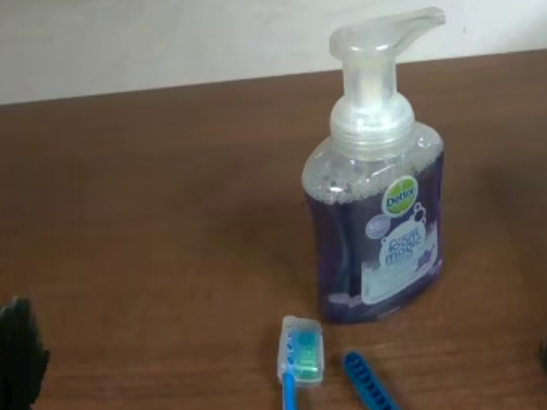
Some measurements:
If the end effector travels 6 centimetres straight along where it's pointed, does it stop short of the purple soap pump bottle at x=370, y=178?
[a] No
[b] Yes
[b] Yes
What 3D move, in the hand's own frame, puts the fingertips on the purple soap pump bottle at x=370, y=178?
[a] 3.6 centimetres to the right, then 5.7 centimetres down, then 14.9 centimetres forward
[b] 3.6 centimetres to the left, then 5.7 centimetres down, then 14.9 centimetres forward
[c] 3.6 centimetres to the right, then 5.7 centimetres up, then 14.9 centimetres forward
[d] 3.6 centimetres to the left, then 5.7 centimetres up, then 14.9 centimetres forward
[a] 3.6 centimetres to the right, then 5.7 centimetres down, then 14.9 centimetres forward
